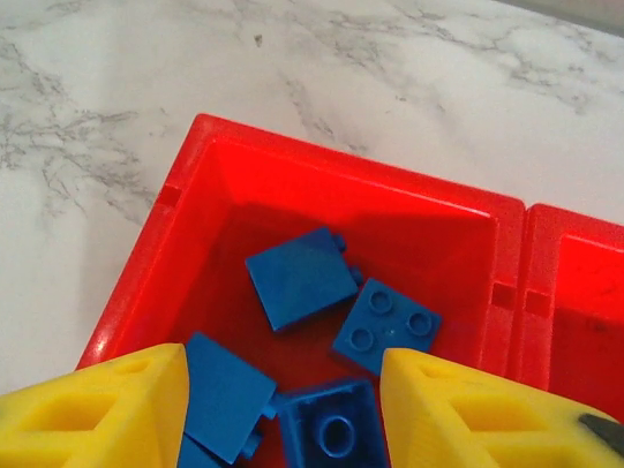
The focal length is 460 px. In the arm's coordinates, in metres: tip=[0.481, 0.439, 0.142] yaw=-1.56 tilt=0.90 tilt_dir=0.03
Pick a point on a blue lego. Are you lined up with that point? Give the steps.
Blue lego: at (335, 431)
Spot straight below the gripper: (290, 392)
Offset right in the picture ~ 0.015 m
Offset up in the picture ~ -0.012 m
Picture right, in the arm's axes = (cos(yaw), sin(yaw)) = (cos(-1.56), sin(-1.56)) = (0.011, -1.000)
Picture up, in the arm's axes = (-sin(yaw), cos(yaw)) = (1.000, 0.011)
Move = offset right * picture right + offset up * picture up = 0.015 * (0.011, -1.000) + (-0.012) * (1.000, 0.011) = (-0.012, -0.015) m
New position = tip + move = (0.481, 0.439) + (-0.012, -0.015) = (0.469, 0.424) m
Distance to move = sqrt((-0.012)**2 + (-0.015)**2) = 0.019 m
Lined up (within 0.02 m)? 0.019 < 0.02, so yes
